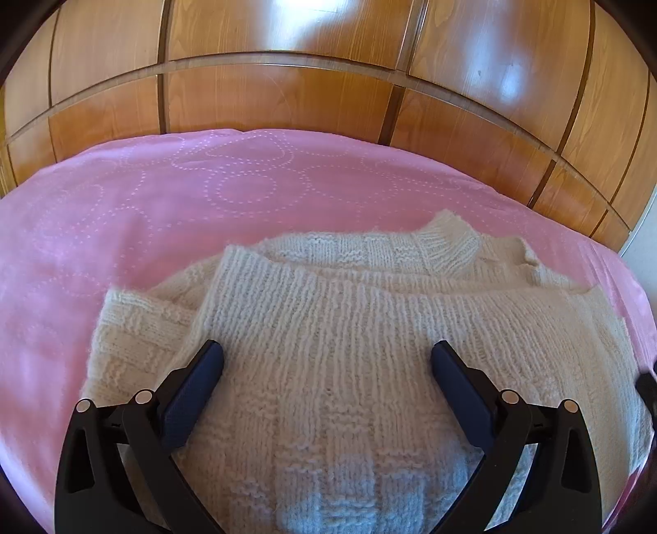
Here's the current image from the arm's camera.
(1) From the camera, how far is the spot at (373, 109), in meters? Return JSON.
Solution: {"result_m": 0.334}
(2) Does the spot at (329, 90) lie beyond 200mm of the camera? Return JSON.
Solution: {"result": true}
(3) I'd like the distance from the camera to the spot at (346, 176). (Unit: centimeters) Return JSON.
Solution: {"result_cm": 26.6}
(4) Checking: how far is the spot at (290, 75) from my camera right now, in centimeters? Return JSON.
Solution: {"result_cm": 29.6}
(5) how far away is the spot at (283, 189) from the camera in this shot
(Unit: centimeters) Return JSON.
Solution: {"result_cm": 22.8}
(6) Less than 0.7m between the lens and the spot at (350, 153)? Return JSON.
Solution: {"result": true}
